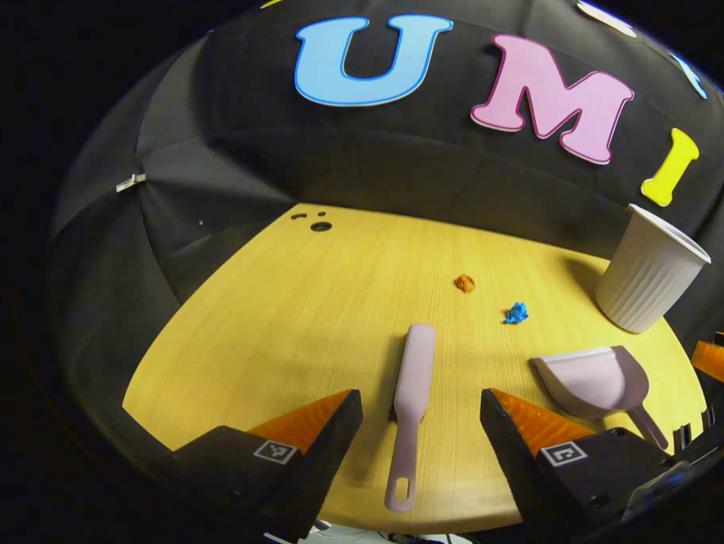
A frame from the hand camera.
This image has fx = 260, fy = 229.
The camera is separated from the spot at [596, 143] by 295 mm.
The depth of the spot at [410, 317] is 370 mm.
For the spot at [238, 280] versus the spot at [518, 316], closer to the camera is the spot at [518, 316].
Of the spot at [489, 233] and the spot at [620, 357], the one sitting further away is the spot at [489, 233].
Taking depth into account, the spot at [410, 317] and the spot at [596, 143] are 584 mm apart.
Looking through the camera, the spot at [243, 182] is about 628 mm away.
